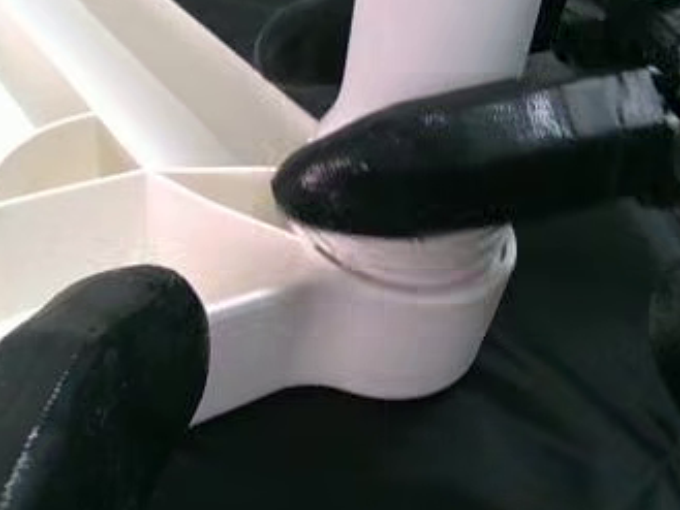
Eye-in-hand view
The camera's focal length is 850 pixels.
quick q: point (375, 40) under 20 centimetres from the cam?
yes
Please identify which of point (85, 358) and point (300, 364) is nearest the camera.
point (85, 358)
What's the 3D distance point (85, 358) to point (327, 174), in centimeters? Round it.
7
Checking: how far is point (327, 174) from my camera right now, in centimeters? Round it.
14
